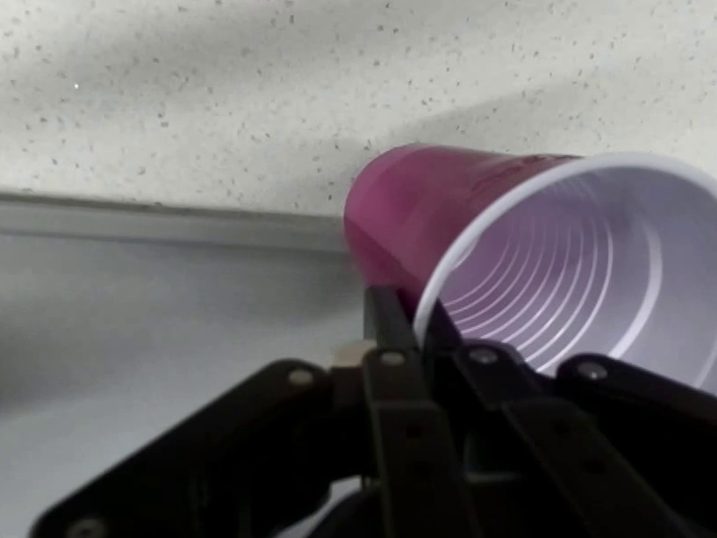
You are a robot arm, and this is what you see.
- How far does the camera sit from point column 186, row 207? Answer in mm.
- About 299 mm.
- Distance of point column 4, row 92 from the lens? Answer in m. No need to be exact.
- About 0.24 m.
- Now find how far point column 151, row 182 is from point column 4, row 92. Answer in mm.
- About 69 mm.
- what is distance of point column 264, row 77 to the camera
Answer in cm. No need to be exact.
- About 29 cm.
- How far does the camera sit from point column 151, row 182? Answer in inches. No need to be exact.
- About 11 in.
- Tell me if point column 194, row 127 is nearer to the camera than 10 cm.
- No.
